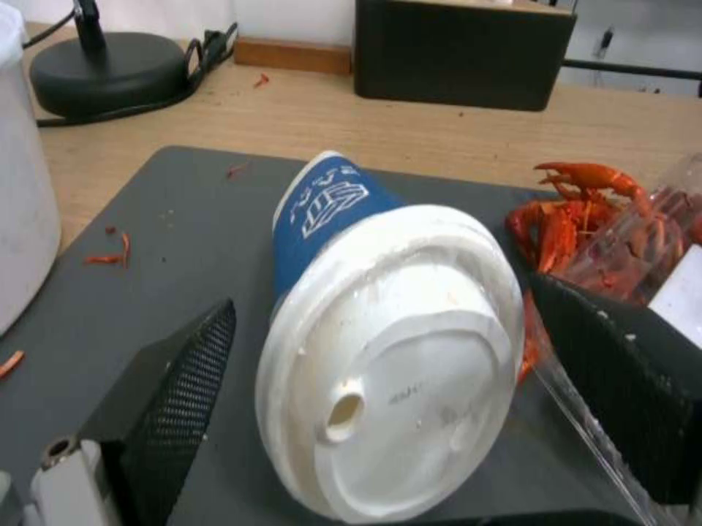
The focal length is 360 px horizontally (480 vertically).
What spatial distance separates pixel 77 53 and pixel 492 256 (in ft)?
1.505

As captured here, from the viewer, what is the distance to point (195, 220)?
0.249m

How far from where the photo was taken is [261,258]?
0.746 feet

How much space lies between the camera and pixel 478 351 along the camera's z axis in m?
0.102

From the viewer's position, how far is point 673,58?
2234mm

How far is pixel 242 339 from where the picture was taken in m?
0.187

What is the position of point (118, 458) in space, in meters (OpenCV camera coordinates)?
(-0.045, 0.028, 0.068)

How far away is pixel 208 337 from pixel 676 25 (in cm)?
308.5

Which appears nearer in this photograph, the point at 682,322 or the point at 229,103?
the point at 682,322

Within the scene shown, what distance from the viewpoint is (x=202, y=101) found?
385mm

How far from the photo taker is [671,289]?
0.575 feet

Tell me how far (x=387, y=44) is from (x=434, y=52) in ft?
0.169

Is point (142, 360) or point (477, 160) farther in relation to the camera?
point (477, 160)

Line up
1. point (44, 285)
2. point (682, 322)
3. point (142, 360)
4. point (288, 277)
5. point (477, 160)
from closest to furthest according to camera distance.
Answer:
point (142, 360)
point (288, 277)
point (682, 322)
point (44, 285)
point (477, 160)

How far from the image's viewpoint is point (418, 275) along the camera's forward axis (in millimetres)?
95

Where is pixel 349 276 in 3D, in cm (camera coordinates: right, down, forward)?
(0.0, 0.2, 9.2)

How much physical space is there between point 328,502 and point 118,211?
23.1 centimetres

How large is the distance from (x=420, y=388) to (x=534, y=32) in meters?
0.384

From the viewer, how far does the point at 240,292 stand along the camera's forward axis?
0.208m

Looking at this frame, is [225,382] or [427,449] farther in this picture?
[225,382]

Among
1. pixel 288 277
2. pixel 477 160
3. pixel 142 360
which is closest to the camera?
pixel 142 360

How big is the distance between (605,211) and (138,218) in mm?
300

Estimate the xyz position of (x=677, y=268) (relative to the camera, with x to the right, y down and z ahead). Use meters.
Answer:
(0.173, 0.001, 0.185)
